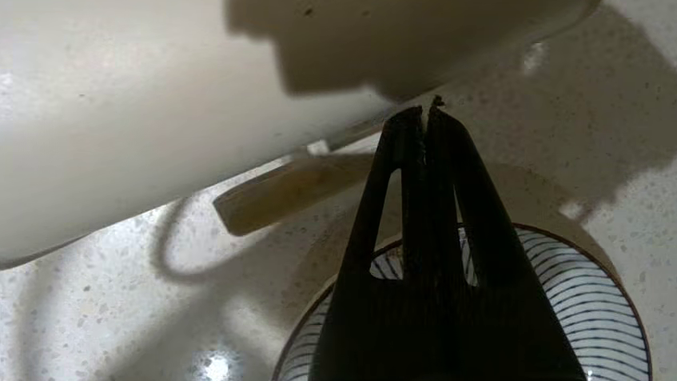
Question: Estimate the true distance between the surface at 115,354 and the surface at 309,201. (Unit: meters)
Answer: 0.109

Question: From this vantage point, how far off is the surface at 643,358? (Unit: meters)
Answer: 0.243

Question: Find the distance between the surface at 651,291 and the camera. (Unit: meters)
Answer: 0.271

